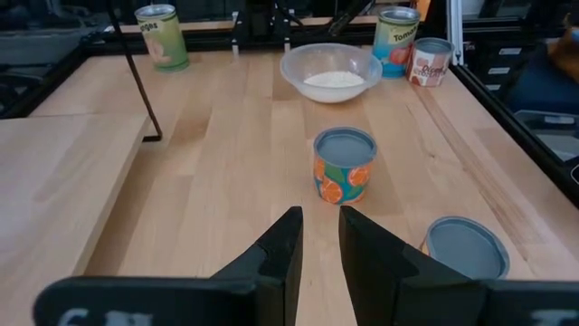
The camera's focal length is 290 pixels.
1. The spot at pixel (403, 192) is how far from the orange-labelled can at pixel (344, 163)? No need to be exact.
9cm
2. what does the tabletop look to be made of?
It looks like light-coloured wood.
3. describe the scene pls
A light wooden tabletop holds several labelled cans and a pale bowl with something white in it. Black gripper fingers show at the bottom of the view, and there's dark equipment along the back edge. A raised pale board sits on the left side.
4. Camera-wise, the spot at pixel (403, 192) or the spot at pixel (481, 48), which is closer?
The spot at pixel (403, 192)
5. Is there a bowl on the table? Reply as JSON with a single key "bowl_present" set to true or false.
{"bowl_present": true}
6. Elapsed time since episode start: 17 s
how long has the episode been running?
It's been running for 17 s.
